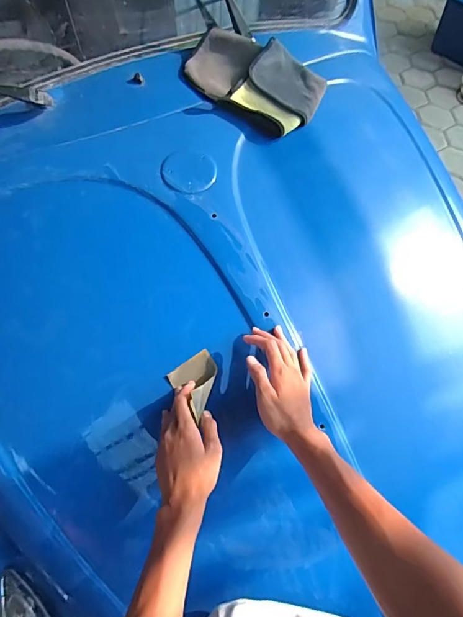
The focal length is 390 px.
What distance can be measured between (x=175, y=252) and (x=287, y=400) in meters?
0.283

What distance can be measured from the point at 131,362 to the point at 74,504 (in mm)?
213

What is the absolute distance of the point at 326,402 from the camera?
1.937 ft

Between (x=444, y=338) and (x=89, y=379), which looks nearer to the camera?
(x=89, y=379)

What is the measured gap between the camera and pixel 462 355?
0.673 metres

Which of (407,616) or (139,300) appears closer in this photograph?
(407,616)

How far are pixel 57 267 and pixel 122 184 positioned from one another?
171 millimetres

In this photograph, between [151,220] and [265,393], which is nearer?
[265,393]

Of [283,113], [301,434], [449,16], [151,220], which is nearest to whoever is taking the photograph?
[301,434]

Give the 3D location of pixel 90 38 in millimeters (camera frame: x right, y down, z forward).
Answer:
(-253, -483, 703)

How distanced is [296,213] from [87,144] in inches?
14.75

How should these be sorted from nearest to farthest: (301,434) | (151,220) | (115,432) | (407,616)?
(407,616)
(301,434)
(115,432)
(151,220)

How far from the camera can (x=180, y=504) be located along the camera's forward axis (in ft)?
1.456

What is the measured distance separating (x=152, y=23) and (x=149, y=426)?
28.61 inches

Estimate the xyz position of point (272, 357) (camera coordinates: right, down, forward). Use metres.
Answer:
(0.055, 0.065, 0.528)

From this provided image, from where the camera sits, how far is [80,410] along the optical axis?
0.576 meters

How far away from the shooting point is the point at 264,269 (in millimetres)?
626

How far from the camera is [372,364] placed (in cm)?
62.5

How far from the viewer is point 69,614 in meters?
0.582

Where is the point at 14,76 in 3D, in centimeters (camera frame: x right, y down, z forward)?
(-38.1, -40.8, 69.0)

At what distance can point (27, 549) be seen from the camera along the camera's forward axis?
1.890ft

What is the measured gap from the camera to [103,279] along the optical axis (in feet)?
1.985

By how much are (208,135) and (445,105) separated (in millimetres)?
2053
